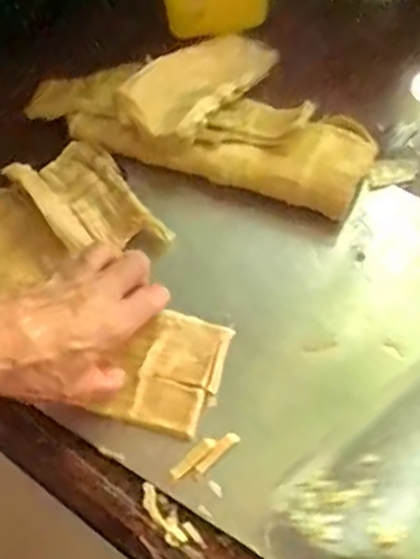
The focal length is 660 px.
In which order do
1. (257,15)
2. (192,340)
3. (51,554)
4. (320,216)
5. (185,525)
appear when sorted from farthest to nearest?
(51,554) → (257,15) → (320,216) → (192,340) → (185,525)

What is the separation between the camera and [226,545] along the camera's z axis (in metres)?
0.397

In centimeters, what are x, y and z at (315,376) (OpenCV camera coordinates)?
(7.1, 6.5, 44.2)

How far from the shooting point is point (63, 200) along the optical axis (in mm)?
496

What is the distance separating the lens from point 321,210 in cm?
48.9

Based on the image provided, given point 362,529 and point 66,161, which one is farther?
point 66,161

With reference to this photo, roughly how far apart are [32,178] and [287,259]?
7.65 inches

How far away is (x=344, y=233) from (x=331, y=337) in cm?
8.7

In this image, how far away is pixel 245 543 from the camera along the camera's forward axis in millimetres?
393

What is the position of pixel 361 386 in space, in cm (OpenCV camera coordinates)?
(9.9, 7.0, 42.9)

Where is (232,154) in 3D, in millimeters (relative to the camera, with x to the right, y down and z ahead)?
(17, -92, 502)

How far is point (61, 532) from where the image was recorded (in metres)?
1.424

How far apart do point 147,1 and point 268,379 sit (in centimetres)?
41.5

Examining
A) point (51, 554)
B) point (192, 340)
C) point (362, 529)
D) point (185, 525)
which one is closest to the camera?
point (362, 529)

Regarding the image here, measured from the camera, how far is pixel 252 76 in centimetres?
53.4

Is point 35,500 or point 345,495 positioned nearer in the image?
point 345,495

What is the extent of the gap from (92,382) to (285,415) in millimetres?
129

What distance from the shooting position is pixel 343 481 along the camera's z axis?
0.323 m

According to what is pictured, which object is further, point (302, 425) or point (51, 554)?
point (51, 554)

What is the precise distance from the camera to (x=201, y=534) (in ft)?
1.310

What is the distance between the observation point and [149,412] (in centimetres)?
42.2

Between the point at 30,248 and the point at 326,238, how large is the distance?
216 millimetres

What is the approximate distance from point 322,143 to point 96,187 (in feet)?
0.571
